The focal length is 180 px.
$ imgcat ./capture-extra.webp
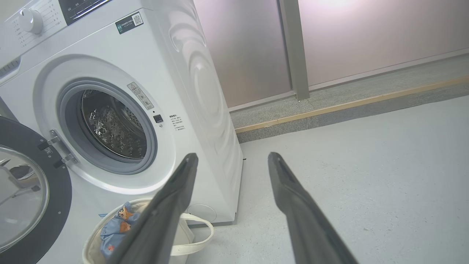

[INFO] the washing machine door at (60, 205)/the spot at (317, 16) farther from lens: the spot at (317, 16)
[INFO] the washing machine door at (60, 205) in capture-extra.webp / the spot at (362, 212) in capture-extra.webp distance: 0.997 m
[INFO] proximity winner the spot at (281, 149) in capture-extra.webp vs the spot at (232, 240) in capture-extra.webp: the spot at (232, 240) in capture-extra.webp
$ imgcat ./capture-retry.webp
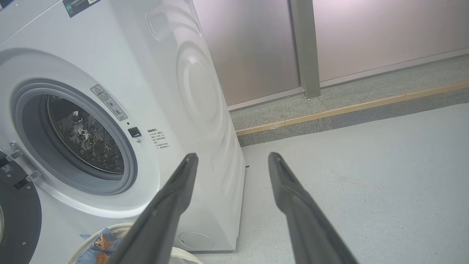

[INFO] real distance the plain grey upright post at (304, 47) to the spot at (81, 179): 1.203 m
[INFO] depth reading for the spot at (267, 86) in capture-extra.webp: 1.462 m
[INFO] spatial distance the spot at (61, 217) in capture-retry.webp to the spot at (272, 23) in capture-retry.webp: 1.414 m
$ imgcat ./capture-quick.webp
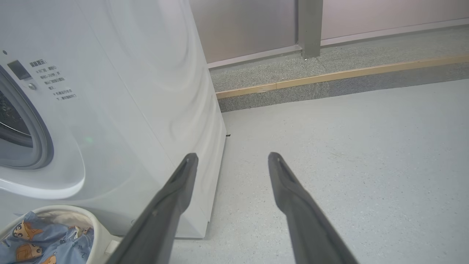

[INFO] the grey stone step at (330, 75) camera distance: 0.813 m
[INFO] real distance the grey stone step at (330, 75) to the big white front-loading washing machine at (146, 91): 0.802 m
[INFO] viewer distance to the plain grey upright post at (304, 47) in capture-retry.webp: 1.049 m
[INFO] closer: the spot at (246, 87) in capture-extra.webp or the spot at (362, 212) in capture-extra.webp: the spot at (362, 212) in capture-extra.webp
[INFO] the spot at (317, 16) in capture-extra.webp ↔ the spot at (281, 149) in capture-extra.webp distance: 0.917 m
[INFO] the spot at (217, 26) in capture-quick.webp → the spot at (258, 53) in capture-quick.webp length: 0.296 m
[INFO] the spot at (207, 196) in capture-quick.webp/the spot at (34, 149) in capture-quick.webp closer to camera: the spot at (34, 149) in capture-quick.webp
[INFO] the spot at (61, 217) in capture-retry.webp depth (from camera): 0.606 m
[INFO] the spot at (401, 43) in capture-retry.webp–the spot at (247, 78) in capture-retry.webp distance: 0.980 m
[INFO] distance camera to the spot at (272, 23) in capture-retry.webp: 1.137 m
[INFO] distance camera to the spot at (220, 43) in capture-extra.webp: 1.356 m
